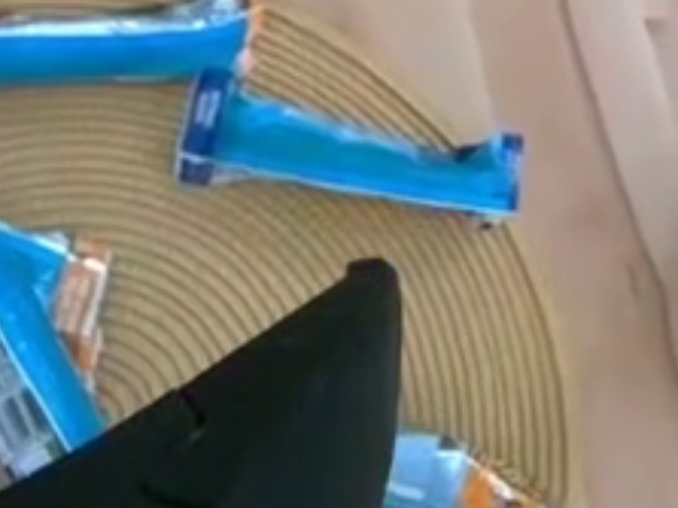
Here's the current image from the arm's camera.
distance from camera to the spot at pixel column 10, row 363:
321 mm.
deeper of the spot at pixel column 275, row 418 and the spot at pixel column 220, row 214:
The spot at pixel column 220, row 214.
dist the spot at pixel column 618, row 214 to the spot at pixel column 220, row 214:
165 mm.
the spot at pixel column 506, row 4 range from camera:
432 mm.
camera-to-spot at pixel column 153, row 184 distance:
381 mm.
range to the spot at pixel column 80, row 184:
377 mm.
